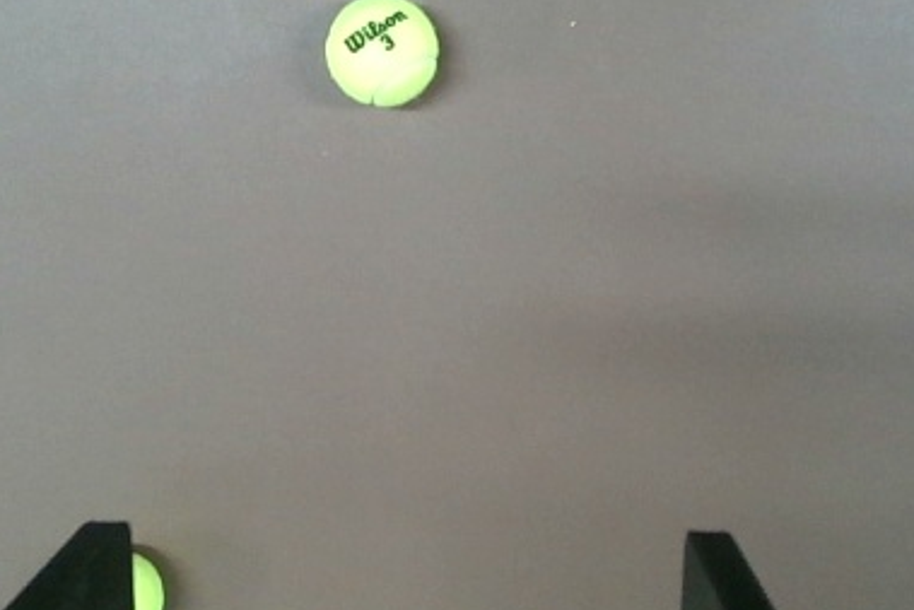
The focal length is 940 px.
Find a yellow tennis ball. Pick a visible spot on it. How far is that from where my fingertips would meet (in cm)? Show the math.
Where the fingertips would meet: pixel (409, 583), depth ≈ 16.4 cm
Yellow tennis ball: pixel (379, 51), depth ≈ 55.4 cm
Ahead = object depth - fingertip depth = 55.4 - 16.4 = 39.0 cm
Right of the fingertips ≈ -4.2 cm
Down from the fingertips ≈ -16.8 cm
Straight-line distance = sqrt(ahead^2 + right^2 + down^2) = sqrt(39.0^2 + (-4.2)^2 + (-16.8)^2) = 42.7 cm
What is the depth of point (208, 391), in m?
0.650
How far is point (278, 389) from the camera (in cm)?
64.9
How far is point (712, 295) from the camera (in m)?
0.635
